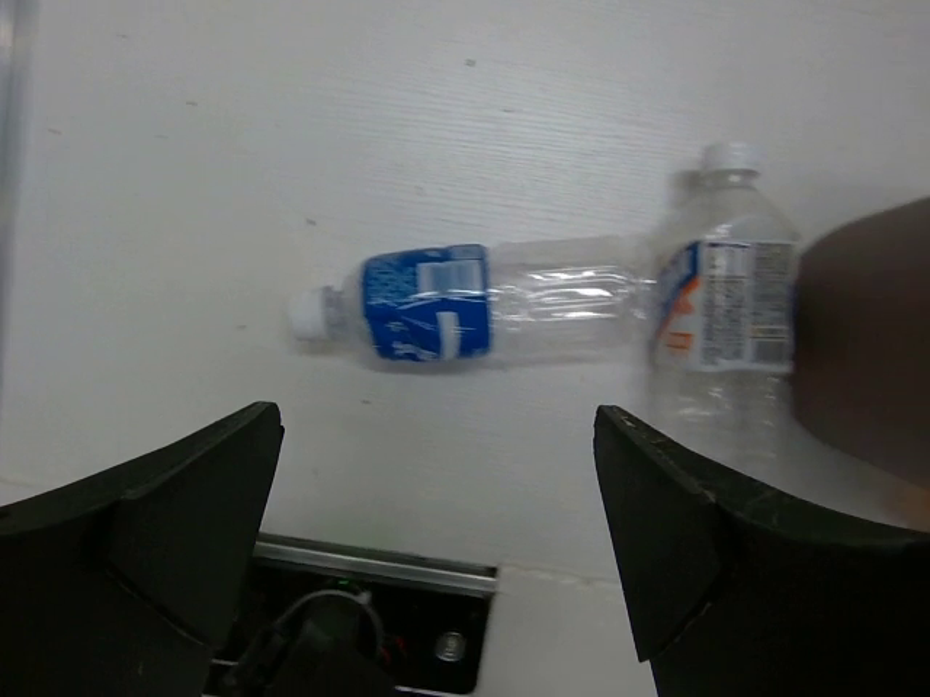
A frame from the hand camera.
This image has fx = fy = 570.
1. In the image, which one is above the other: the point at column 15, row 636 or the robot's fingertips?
The robot's fingertips appear above the point at column 15, row 636 in the image.
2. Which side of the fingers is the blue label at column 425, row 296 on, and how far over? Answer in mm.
About 11 millimeters left, I think.
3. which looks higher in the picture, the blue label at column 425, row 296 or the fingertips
In the picture, the blue label at column 425, row 296 appears higher than the fingertips.
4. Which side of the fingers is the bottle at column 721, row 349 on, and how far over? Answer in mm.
About 149 millimeters right, I think.
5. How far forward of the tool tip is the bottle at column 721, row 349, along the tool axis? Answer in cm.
The bottle at column 721, row 349 is 11.5 centimeters ahead.
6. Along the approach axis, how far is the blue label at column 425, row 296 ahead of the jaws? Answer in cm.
Around 13.6 centimeters to go.
